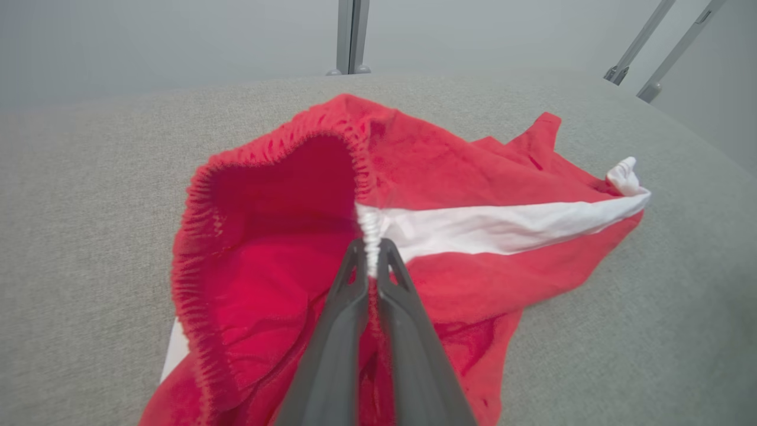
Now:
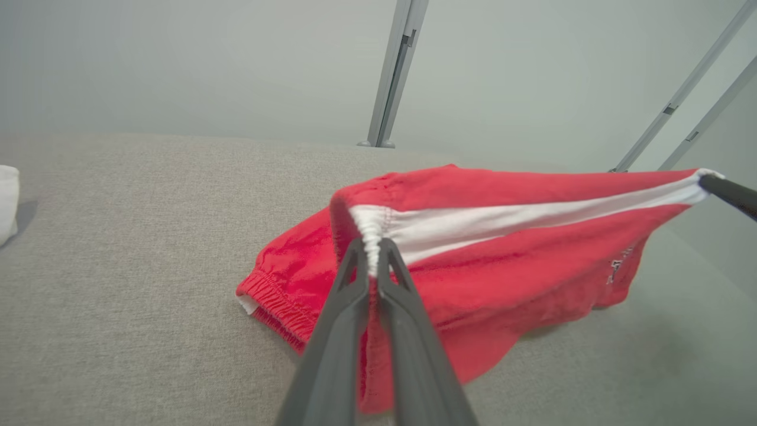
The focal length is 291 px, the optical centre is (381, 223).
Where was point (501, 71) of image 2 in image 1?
out of view
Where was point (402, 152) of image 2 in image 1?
[380, 76]
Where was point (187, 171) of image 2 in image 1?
[98, 148]
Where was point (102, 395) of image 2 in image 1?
out of view
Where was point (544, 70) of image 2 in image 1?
out of view
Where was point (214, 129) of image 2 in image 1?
[149, 83]
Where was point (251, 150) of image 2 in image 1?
[182, 103]
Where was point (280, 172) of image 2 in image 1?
[224, 127]
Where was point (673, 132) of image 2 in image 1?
[681, 15]
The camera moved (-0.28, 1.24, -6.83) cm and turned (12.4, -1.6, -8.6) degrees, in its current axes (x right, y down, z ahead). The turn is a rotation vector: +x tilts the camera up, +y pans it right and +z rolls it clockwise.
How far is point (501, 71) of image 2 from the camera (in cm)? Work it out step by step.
Same point in image 1: out of view, so can't triangulate
Depth by eye ≈ 74.7 cm
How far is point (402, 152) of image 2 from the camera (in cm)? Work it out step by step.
Same point in image 1: (380, 76)
Lens distortion: small
Corrected for the turn = (380, 76) rotated by (-12.4, 1.6, 8.6) degrees = (404, 150)
Parallax in x = 404 − 402 = 2 px, too small to triangulate
Depth by eye ≈ 46.5 cm
